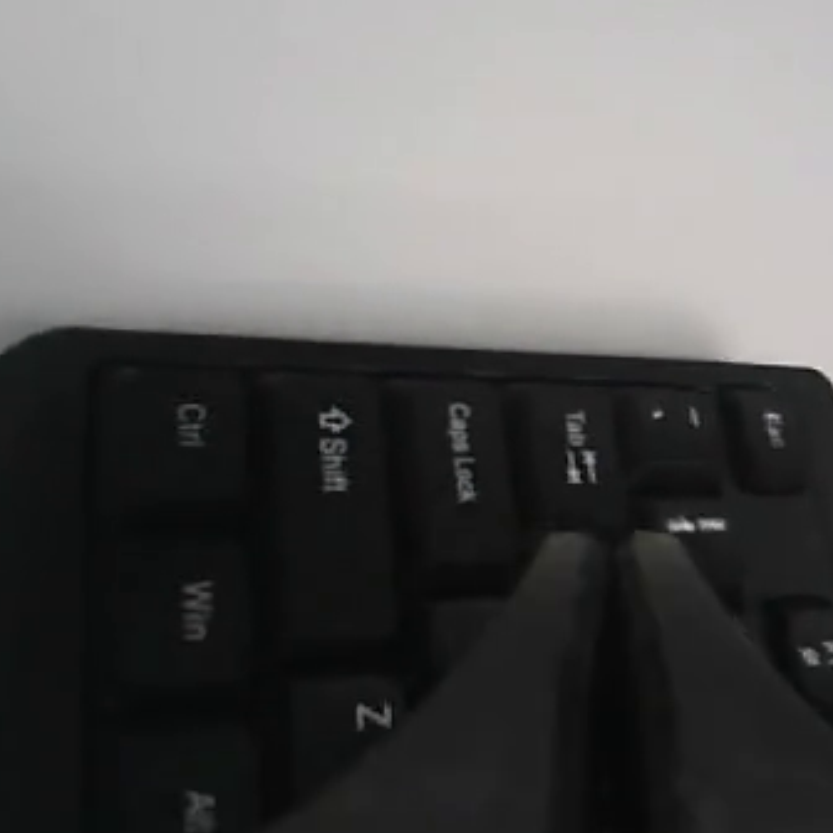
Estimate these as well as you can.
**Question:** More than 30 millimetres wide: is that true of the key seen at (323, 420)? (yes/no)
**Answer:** no

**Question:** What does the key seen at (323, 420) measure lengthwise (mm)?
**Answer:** 38 millimetres

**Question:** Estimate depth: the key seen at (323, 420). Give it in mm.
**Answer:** 169 millimetres

